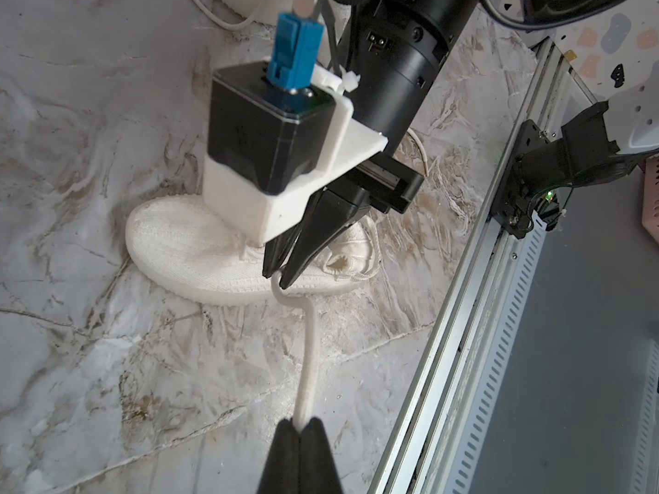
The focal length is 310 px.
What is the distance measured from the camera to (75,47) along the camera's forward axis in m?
0.270

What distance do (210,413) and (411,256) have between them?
288 mm

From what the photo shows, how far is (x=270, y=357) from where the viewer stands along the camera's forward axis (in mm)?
304

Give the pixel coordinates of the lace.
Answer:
(309,354)

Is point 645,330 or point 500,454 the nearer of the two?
point 500,454

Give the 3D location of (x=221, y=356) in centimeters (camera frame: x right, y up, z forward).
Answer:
(-10.3, -9.8, 28.3)

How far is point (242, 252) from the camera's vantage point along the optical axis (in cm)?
26.8

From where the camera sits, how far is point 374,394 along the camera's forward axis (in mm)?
353

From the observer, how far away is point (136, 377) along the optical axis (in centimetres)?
24.8

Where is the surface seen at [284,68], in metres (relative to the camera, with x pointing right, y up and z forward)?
(-0.015, 0.052, 0.098)

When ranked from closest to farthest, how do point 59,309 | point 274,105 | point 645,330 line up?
point 274,105
point 59,309
point 645,330

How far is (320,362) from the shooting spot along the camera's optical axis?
0.329m

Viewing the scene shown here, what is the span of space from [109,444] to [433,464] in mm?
345

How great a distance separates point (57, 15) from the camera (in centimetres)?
26.8

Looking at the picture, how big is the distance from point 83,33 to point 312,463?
15.10 inches

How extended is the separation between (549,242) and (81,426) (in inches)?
26.28

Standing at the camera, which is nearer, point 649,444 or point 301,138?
point 301,138

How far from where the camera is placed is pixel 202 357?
0.275m
